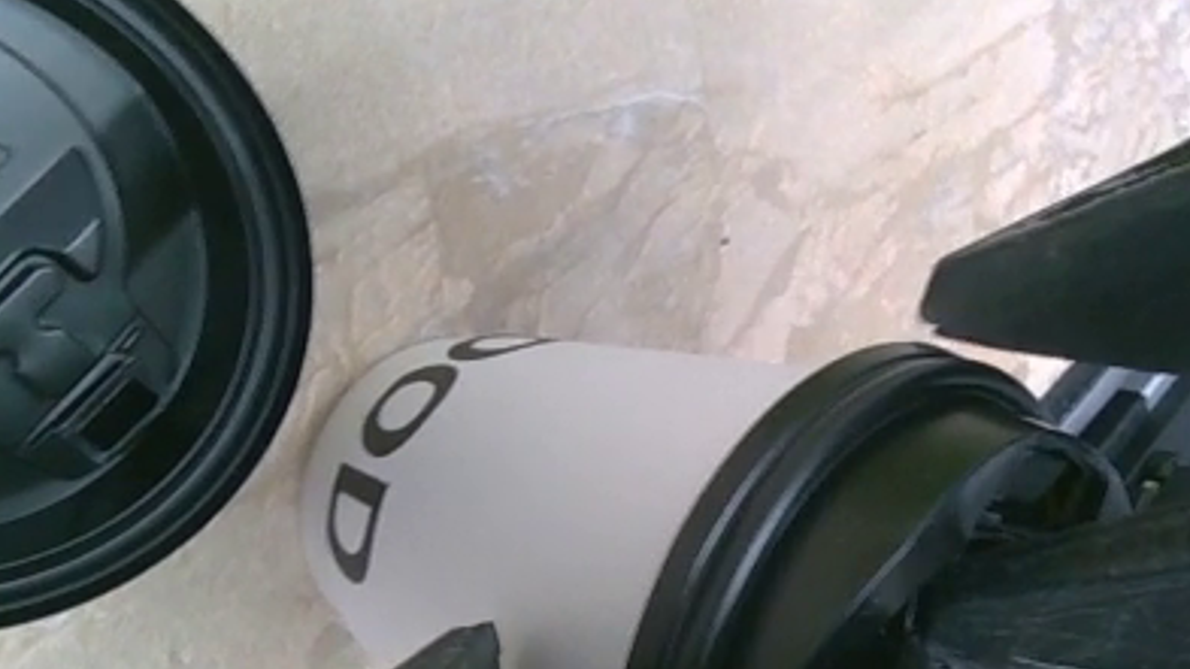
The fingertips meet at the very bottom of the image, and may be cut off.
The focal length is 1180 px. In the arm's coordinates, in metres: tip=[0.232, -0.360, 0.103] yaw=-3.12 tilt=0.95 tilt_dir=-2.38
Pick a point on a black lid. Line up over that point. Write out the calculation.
Black lid: at (40, 252)
Going straight down, the gripper lands at: (690, 661)
Offset right in the picture ≈ -0.044 m
Offset up in the picture ≈ 0.048 m
Picture right, in the arm's axes = (cos(yaw), sin(yaw)) = (cos(-3.12), sin(-3.12)) = (-1.000, -0.022)
Picture up, in the arm's axes = (-sin(yaw), cos(yaw)) = (0.022, -1.000)
Move = offset right · picture right + offset up · picture up = -0.044 · (-1.000, -0.022) + 0.048 · (0.022, -1.000) = (0.045, -0.047) m
New position = tip + move = (0.232, -0.360) + (0.045, -0.047) = (0.277, -0.407) m
Length of the move = √(0.045² + (-0.047)²) = 0.065 m
Lined up to begin with (within 0.02 m)? 0.065 ≥ 0.02, so no
